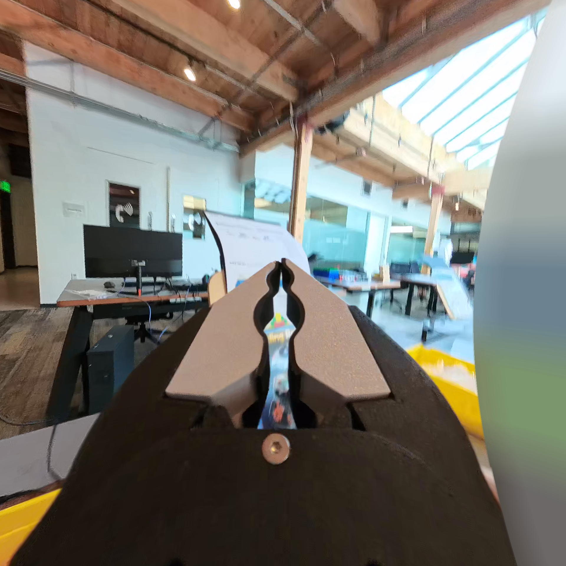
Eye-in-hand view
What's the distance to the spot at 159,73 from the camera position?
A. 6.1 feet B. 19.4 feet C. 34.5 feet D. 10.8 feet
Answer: D.
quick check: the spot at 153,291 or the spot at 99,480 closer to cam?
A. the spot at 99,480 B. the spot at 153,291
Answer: A.
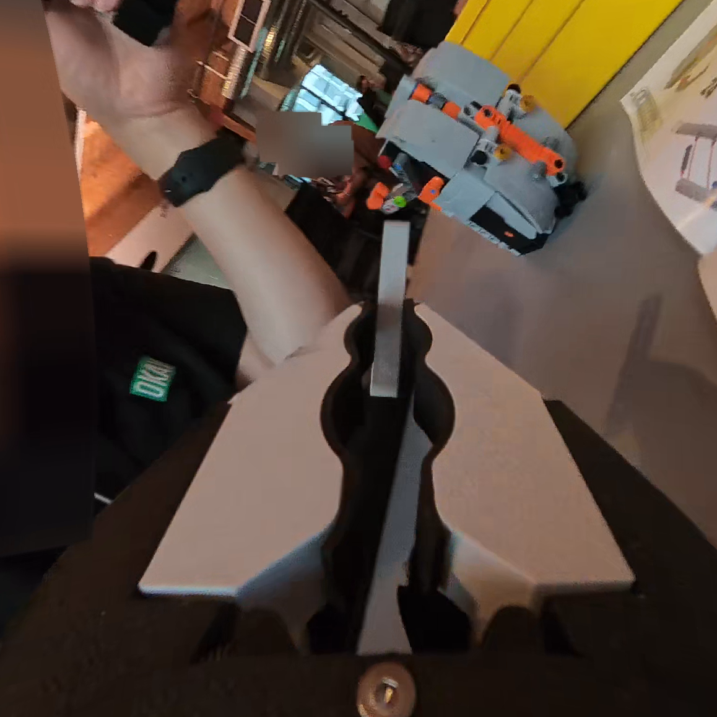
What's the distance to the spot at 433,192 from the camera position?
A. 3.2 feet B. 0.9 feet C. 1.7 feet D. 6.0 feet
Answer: B.
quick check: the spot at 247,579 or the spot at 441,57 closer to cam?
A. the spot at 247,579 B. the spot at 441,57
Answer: A.
